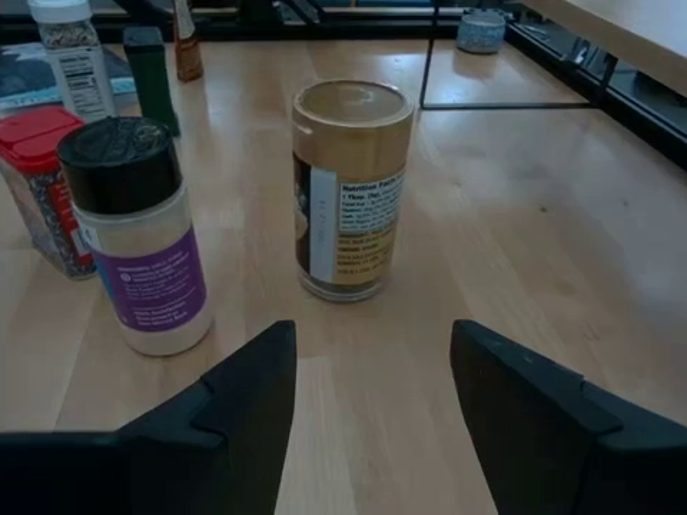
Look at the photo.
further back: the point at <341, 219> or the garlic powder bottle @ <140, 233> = The point at <341, 219>
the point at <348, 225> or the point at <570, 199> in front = The point at <348, 225>
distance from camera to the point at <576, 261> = 31.7 centimetres
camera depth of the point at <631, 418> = 6.3 centimetres
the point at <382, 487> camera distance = 19.6 centimetres
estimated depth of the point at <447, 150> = 42.7 centimetres
